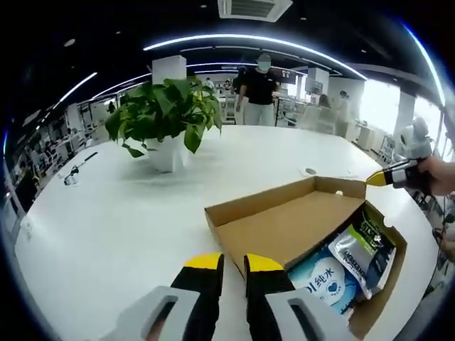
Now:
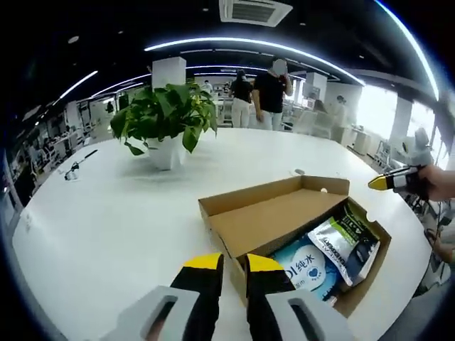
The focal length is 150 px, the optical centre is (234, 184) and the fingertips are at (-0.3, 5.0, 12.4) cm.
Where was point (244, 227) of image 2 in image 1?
[257, 240]
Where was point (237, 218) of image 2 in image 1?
[247, 227]
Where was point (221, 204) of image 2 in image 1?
[229, 212]
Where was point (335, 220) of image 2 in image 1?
[354, 228]
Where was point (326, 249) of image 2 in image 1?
[347, 261]
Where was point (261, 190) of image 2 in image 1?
[273, 194]
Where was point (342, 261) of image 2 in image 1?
[362, 272]
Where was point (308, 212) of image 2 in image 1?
[326, 219]
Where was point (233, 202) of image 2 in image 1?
[242, 210]
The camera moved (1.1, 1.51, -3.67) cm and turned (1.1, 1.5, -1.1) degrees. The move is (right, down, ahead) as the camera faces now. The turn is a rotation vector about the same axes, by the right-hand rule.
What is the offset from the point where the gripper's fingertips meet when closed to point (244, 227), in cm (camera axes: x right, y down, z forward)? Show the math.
Same point in image 1: (257, 240)
Lens distortion: too large to triangulate
Depth: about 24.5 cm
Right of the camera: about 1.6 cm
Down from the camera: about 7.3 cm
Offset = (right, down, depth) - fingertips = (1.6, 7.3, 24.5) - (-0.3, 5.0, 12.4) = (1.9, 2.3, 12.1) cm
Is that point where the fingertips would close? no
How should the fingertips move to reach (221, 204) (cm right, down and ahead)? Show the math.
Same point in image 1: (229, 212)
Lens distortion: small
With the camera's turn undone = (229, 212) rotated by (-1.1, -1.5, 1.1) degrees = (224, 215)
Shift in y = 215 - 204 = 11 px
Pixels from centre = 215 - 184 = 31 px
Depth = (focal length * move down - pixels from centre * move ahead) / shift = (150 * 1.51 - 31 * (-3.67)) / 11 = (226.5 - (-113.77)) / 11 = 340.27 / 11 = 30.9 cm
Right of the camera = (x - centre x) * depth / focal length = (221 - 234) * 30.9 / 150 = -2.7 cm
Down from the camera = (y - centre y) * depth / focal length = (204 - 184) * 30.9 / 150 = 4.1 cm
Offset = (right, down, depth) - fingertips = (-2.7, 4.1, 30.9) - (-0.3, 5.0, 12.4) = (-2.4, -0.9, 18.5) cm
Is that point where the fingertips would close? no
